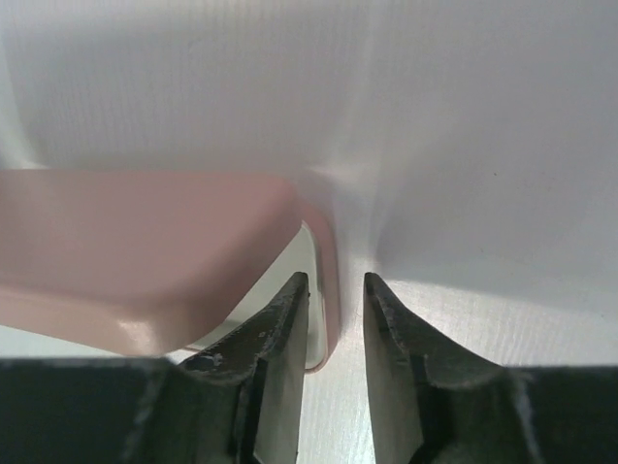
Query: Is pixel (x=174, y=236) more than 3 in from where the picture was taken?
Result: yes
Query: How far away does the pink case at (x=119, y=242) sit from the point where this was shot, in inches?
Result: Approximately 4.5 in.
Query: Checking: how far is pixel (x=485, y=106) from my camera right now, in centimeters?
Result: I'd estimate 12.0 cm.
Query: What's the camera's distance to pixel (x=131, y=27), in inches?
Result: I'd say 6.4 in.
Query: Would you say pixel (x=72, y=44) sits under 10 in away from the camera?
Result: yes
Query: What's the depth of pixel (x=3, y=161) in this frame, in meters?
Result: Roughly 0.221 m from the viewpoint.
